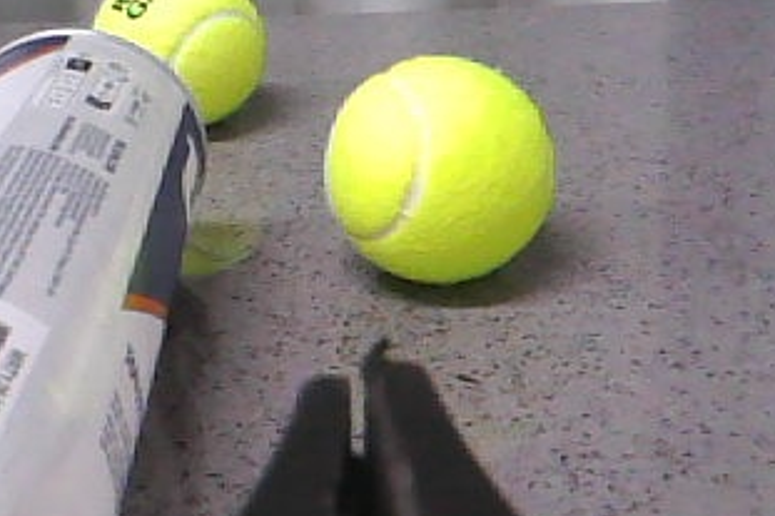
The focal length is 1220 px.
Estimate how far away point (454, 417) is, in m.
0.300
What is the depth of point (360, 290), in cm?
36.2
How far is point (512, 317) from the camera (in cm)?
34.4
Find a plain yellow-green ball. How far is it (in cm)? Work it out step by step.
Pixel: (442, 153)
Opposite edges: (325, 169), (554, 169)
Span in the image = 554 - 325 = 229 px
True span: about 6.6 cm
Depth = focal length * true span / span in the image = 1220 * 6.6 / 229 = 35.2 cm
